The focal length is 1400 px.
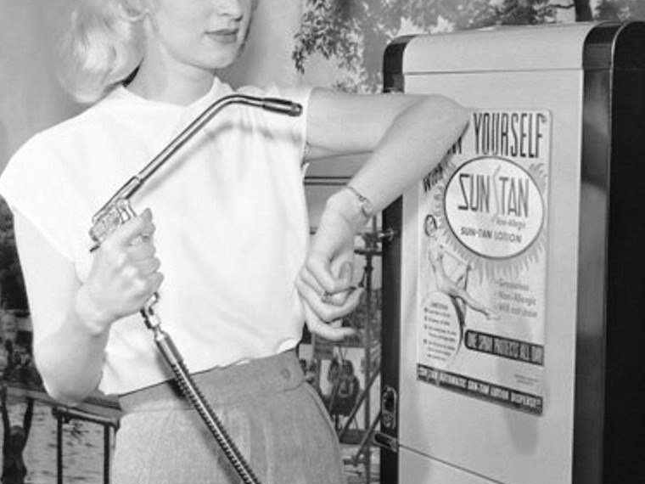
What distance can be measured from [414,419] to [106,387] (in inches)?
20.8

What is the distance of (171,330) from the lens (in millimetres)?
1803

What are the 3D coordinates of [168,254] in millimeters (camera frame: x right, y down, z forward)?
(-198, 16, 1808)

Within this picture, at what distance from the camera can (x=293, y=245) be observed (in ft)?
6.18

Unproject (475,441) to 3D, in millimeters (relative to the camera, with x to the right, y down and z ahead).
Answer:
(224, 293, 2034)

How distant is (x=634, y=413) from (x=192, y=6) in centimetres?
78

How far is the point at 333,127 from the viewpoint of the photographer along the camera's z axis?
1.90 metres

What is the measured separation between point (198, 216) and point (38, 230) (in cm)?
20

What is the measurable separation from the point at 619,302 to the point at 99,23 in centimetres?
78

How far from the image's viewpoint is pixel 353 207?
173 cm

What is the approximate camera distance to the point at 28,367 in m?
3.43

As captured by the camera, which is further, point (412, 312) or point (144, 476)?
point (412, 312)

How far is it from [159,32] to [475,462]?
0.76 meters

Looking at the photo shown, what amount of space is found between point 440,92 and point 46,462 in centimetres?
177

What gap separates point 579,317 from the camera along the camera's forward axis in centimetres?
181

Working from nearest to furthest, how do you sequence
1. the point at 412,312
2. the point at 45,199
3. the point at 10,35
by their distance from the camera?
the point at 45,199, the point at 412,312, the point at 10,35

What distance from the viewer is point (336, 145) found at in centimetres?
192

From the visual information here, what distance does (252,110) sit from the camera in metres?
1.92

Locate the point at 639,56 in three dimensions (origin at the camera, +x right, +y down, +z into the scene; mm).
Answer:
(402, -235, 1759)

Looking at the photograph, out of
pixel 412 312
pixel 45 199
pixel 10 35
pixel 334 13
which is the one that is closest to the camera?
pixel 45 199

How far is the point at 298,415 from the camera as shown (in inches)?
73.7

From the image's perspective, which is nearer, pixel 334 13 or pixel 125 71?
pixel 125 71
